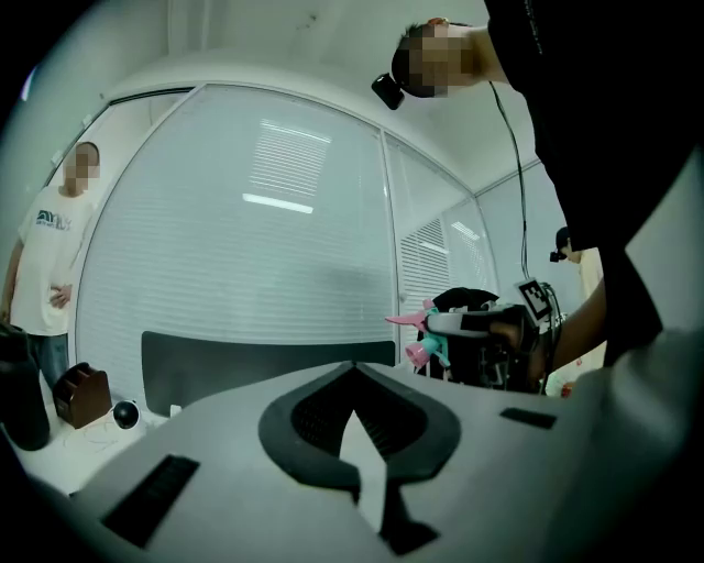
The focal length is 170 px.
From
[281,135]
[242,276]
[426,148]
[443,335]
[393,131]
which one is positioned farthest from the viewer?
[426,148]

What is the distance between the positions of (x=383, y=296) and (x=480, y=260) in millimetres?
1139

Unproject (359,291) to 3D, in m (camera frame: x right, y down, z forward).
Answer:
(0.023, 0.040, 0.630)

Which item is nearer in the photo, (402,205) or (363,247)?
(363,247)

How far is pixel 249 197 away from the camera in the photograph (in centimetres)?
50.0

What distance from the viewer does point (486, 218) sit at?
1.466 meters

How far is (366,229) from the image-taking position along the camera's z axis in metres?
0.707

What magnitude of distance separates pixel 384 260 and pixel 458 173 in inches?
65.45

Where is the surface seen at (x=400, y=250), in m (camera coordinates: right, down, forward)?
(0.223, -0.147, 0.752)

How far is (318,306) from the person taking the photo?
21.59 inches

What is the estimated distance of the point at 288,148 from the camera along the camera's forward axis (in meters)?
0.608

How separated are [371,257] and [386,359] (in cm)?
40.1

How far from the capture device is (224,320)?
1.337 feet

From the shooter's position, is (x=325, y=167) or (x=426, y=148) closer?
(x=325, y=167)

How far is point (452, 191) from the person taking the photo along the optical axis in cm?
126.6

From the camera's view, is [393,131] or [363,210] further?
[393,131]

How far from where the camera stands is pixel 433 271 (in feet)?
2.789

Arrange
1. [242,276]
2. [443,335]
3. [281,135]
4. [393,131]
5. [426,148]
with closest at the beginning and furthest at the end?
[443,335] → [242,276] → [281,135] → [393,131] → [426,148]

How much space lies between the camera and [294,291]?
0.521m

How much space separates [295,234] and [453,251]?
0.989 m

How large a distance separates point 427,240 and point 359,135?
791 millimetres

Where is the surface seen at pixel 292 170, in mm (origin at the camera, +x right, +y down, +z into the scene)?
(-255, -463, 596)

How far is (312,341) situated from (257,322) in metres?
0.182
